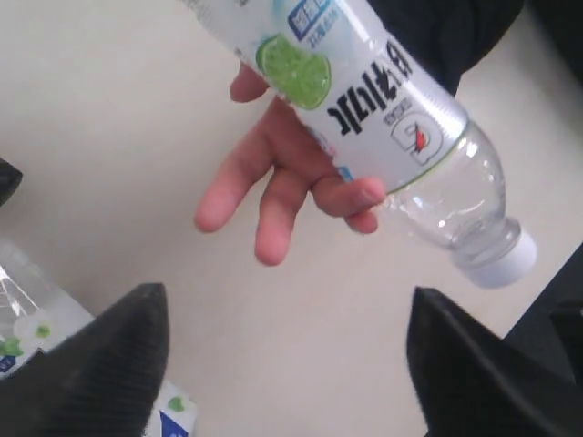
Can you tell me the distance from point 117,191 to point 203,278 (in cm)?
8.8

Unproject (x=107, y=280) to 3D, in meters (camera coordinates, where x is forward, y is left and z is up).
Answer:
(0.313, 0.126, -0.057)

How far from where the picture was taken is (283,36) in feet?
0.520

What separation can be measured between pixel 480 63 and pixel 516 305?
0.249 meters

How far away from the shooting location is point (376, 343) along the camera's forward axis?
0.392 meters

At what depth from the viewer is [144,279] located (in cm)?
32.3

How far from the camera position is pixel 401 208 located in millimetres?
190

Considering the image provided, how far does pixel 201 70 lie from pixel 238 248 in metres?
0.142

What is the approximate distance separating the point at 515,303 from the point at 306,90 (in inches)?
15.44

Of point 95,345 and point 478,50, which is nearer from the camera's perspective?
point 95,345

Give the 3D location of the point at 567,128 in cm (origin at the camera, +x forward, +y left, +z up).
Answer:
(50.8, -31.2, 7.8)

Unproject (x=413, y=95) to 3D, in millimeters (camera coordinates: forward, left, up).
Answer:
(168, -46, 39)

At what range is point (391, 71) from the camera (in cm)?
16.4

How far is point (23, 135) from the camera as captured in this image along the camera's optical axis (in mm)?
301

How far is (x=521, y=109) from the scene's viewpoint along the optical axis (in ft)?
1.581

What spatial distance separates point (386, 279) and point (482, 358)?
325 mm

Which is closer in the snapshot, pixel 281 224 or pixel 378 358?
pixel 281 224

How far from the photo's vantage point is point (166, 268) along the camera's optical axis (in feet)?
1.078

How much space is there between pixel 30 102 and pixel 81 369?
284 millimetres

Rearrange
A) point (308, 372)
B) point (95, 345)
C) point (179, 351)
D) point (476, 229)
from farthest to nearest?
point (308, 372)
point (179, 351)
point (476, 229)
point (95, 345)

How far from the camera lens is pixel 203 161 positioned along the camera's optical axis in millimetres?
345

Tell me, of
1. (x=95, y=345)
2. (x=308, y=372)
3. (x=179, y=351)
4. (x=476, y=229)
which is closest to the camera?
(x=95, y=345)

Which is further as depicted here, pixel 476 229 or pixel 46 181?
pixel 46 181
